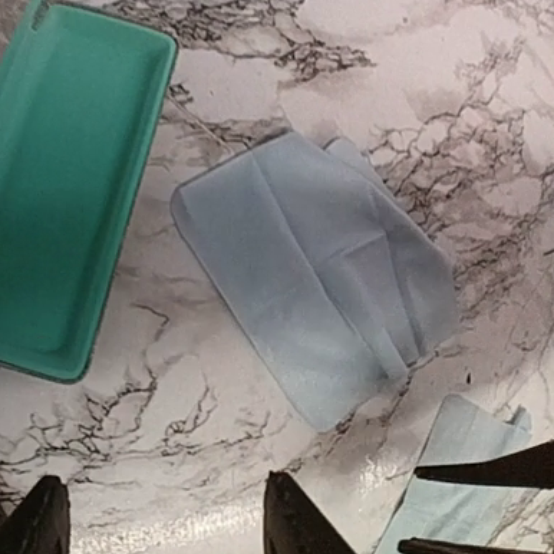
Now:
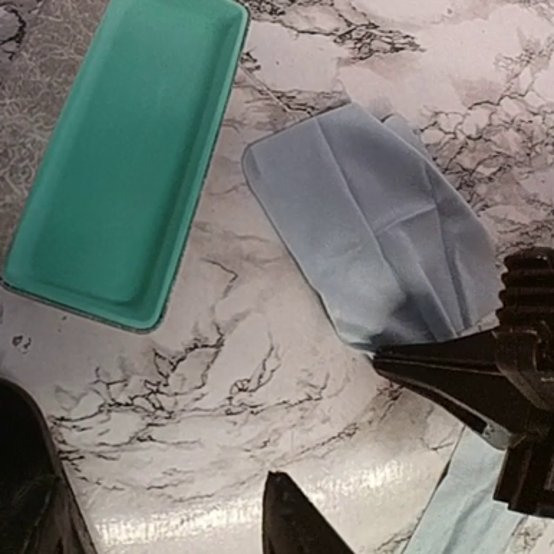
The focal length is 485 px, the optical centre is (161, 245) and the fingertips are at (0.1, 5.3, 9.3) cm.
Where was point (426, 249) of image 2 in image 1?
[375, 279]
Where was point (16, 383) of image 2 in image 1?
out of view
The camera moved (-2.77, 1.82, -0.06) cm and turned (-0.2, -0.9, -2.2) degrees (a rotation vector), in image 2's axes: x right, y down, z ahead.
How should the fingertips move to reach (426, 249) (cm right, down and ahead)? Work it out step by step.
Same point in image 1: (375, 279)
Lens distortion: too large to triangulate
Depth ≈ 23.0 cm
Right of the camera ≈ 14.0 cm
Down from the camera ≈ 0.2 cm
Offset = (right, down, depth) − fingertips = (14.0, 0.2, 23.0) − (0.1, 5.3, 9.3) = (13.9, -5.1, 13.7) cm
Is that point where the fingertips would close? no
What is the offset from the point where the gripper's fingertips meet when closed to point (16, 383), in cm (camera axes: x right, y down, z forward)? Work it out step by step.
Same point in image 1: out of view, so can't triangulate
Depth ≈ 16.8 cm
Right of the camera ≈ -5.3 cm
Down from the camera ≈ 5.1 cm
Offset = (right, down, depth) − fingertips = (-5.3, 5.1, 16.8) − (0.1, 5.3, 9.3) = (-5.4, -0.2, 7.5) cm
Is that point where the fingertips would close? no
